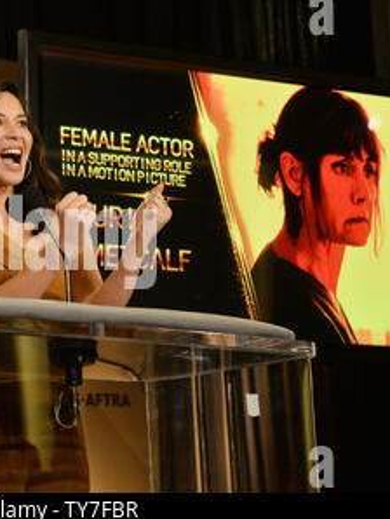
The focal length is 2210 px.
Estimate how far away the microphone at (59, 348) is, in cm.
332.7
